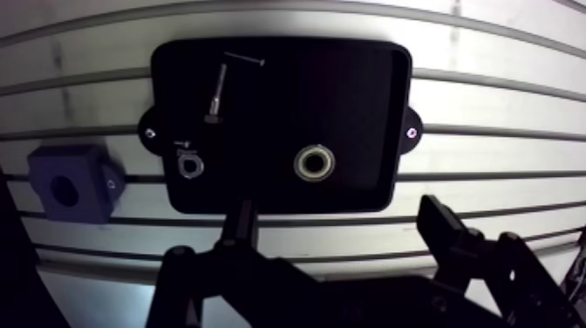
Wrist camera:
the point at 438,83 depth value ... 26 cm
the point at 438,83 / the thin pin seen at 250,59 distance ... 16 cm
camera depth of the point at 125,280 ... 35 cm
direct distance the housing seen at 68,181–the bolt seen at 216,103 ... 17 cm
the bearing seen at 314,163–the small nut seen at 189,164 distance ... 11 cm
the bearing seen at 314,163 range from camera ... 28 cm
